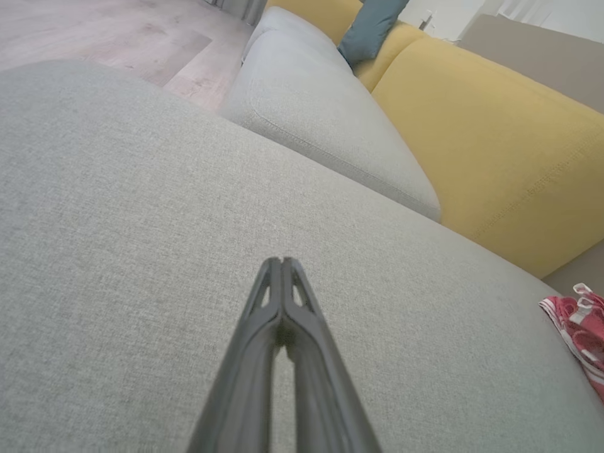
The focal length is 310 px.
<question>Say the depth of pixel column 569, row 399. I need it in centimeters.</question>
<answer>Estimated at 33.9 cm.</answer>
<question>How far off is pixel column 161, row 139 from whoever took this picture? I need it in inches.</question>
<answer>About 11.7 in from the camera.</answer>
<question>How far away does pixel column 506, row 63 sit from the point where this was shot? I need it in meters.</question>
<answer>Approximately 1.317 m.</answer>
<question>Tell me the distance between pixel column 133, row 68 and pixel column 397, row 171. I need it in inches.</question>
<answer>Around 45.0 in, point to point.</answer>
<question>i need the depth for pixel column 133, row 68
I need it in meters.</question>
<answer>I'd estimate 1.209 m.</answer>
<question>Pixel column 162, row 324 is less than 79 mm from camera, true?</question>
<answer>Nope</answer>
